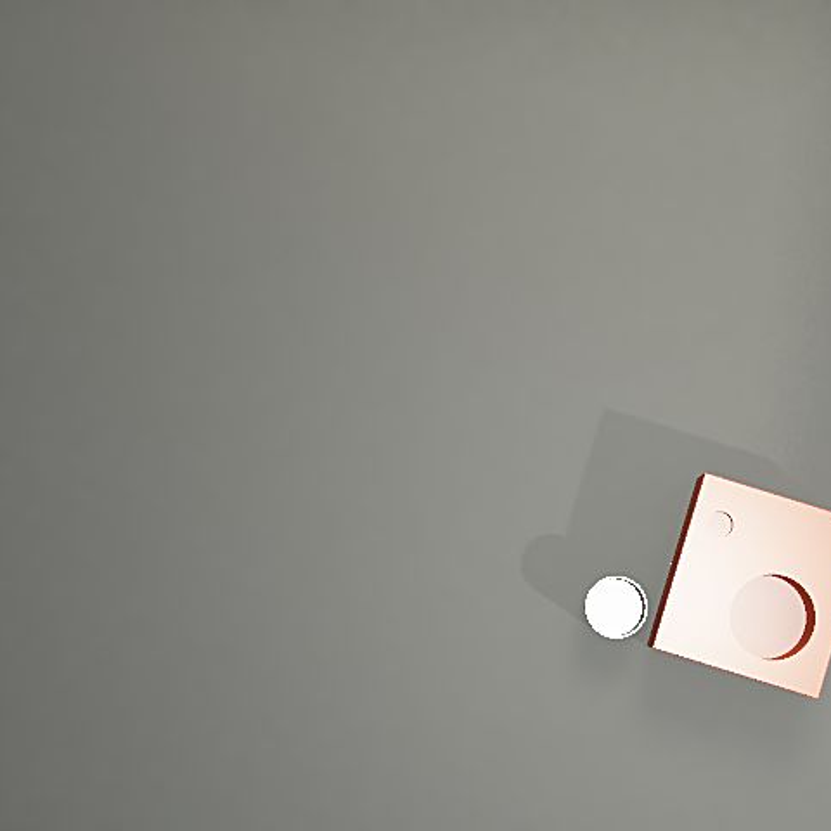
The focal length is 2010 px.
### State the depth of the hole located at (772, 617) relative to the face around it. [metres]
about 0.038 metres

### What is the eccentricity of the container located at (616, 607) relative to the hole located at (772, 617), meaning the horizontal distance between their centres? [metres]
about 0.088 metres

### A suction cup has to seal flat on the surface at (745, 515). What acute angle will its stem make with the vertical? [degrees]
about 0°

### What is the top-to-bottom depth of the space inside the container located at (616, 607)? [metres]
about 0.026 metres

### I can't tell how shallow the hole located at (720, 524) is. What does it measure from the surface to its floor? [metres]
about 0.009 metres

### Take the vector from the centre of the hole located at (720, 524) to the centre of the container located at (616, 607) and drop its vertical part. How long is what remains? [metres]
about 0.075 metres

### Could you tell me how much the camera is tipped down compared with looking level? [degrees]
about 84°

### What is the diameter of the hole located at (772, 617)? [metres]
about 0.049 metres

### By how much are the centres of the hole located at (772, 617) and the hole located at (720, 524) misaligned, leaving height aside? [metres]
about 0.060 metres

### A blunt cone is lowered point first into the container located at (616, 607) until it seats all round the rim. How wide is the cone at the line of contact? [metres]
about 0.034 metres

